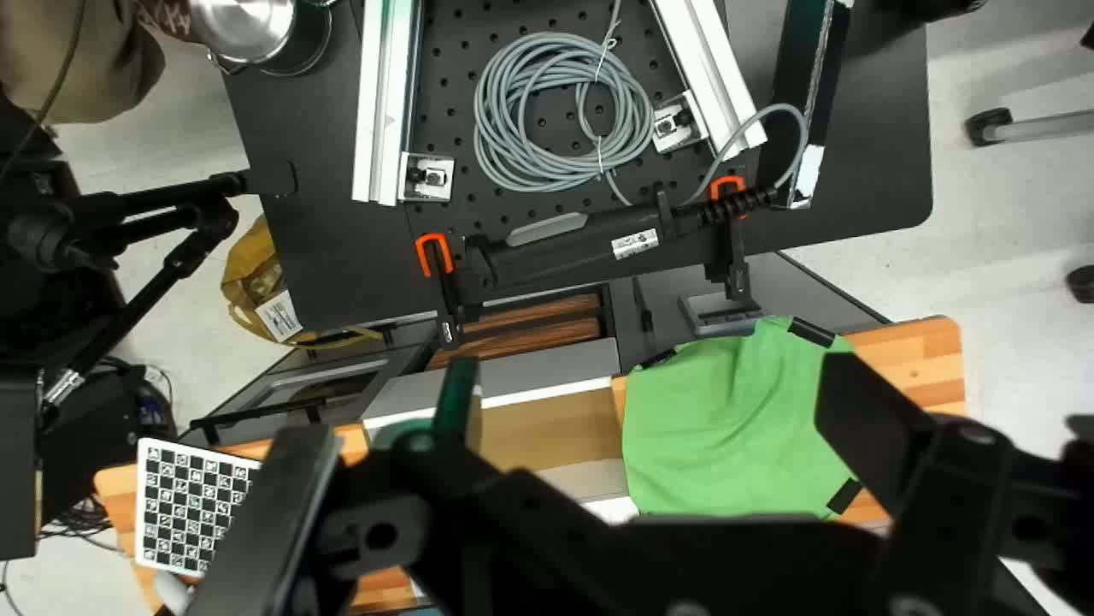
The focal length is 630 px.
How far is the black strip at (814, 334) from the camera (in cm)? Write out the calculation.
Actual span ≈ 5.2 cm
Edges: (790, 323), (832, 342)
Span in pixels = √((832 - 790)² + (342 - 323)²) = 46 px
Distance from the camera = focal length × actual span / span in pixels = 630 × 5.2 / 46 = 71.2 cm
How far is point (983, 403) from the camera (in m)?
1.33
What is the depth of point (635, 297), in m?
1.12
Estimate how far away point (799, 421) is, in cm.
77.4
